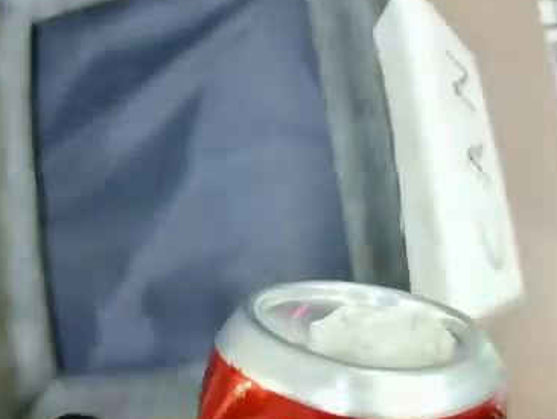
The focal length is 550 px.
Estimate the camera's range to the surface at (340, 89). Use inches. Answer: 11.1 in.
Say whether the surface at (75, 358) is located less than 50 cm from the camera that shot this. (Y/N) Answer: Y.
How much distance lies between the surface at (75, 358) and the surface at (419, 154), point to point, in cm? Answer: 20.5 cm.
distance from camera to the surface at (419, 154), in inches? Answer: 8.2 in.
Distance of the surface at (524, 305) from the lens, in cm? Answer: 26.6 cm.
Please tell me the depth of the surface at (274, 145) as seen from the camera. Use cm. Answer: 28.6 cm.
